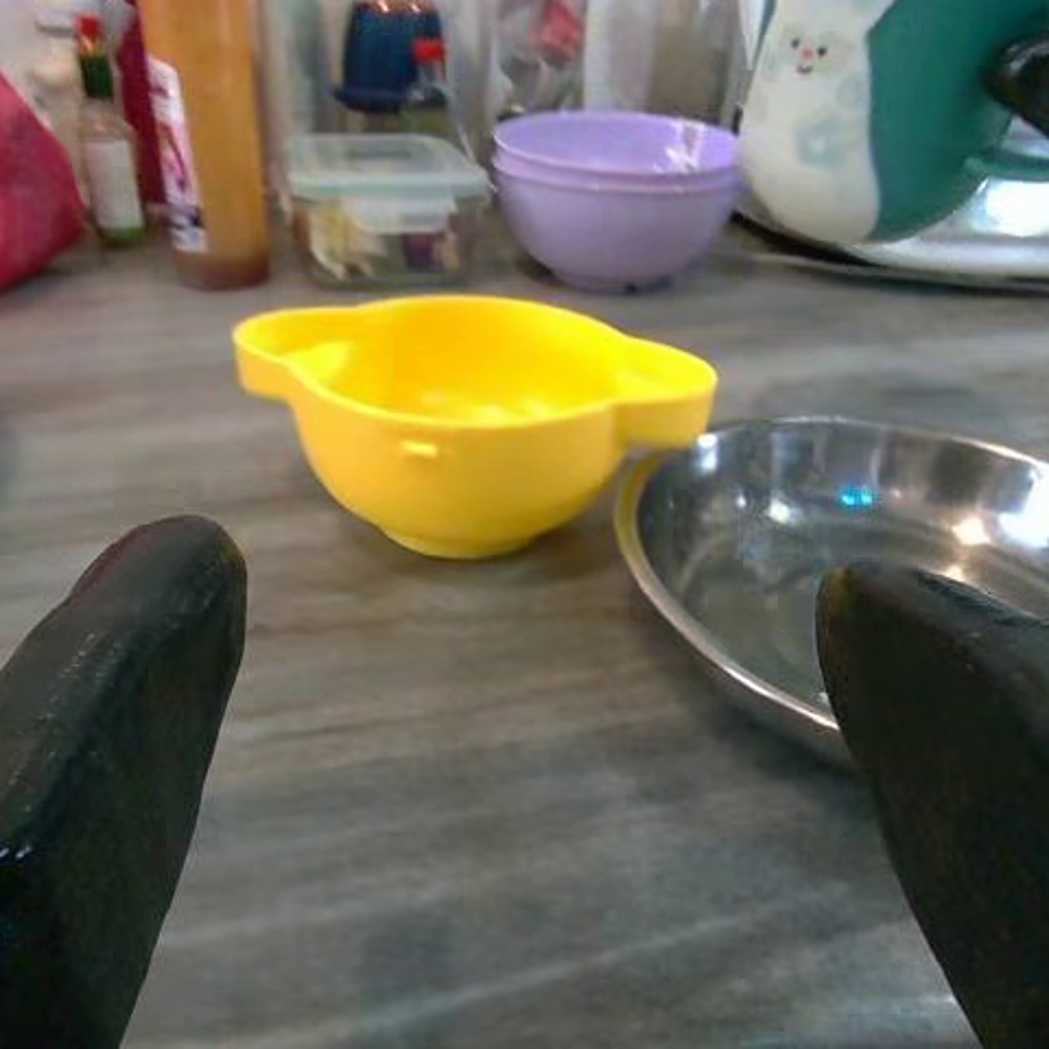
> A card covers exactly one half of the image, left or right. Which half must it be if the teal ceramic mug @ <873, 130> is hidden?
right
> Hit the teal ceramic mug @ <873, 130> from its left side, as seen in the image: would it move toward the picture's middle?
no
